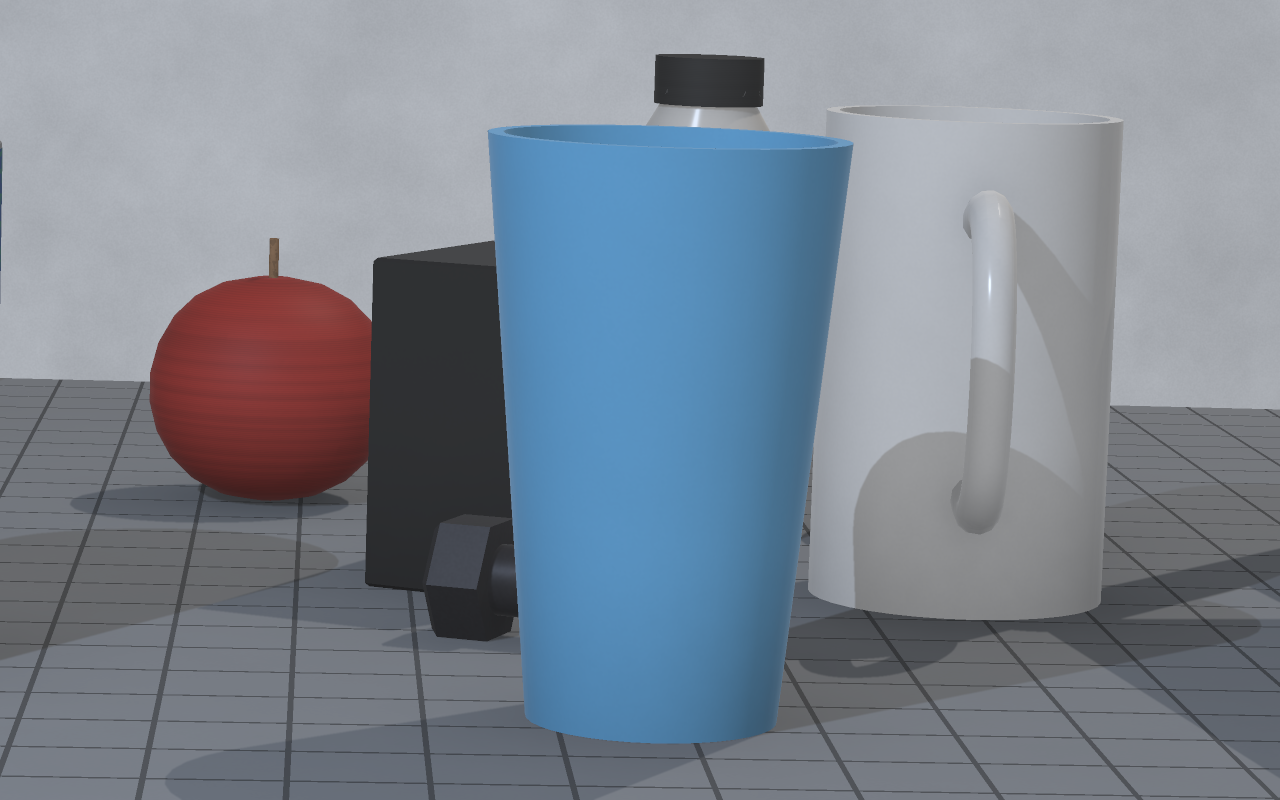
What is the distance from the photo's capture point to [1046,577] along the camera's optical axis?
3.138 ft

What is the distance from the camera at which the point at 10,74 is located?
1526mm

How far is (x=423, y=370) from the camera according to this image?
0.958 meters

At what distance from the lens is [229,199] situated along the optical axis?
153.8 centimetres

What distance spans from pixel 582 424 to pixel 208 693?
0.102 meters

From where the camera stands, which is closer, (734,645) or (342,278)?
(734,645)

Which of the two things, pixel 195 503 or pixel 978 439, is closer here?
pixel 978 439

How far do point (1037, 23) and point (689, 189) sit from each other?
0.789 meters

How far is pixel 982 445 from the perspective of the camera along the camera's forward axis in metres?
0.913

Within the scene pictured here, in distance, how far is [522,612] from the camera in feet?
2.685

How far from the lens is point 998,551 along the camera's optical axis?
95.1 centimetres

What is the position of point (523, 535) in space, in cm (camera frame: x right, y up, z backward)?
(-2.3, -2.6, -81.3)

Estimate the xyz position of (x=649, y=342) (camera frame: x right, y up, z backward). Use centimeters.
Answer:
(0.2, 1.1, -78.7)

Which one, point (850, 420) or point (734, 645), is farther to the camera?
point (850, 420)

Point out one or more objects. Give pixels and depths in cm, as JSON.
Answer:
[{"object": "mug", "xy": [968, 364], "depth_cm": 94.5}]

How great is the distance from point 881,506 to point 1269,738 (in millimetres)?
150

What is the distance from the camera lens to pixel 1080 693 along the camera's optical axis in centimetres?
86.9

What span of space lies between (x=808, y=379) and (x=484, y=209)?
747 millimetres
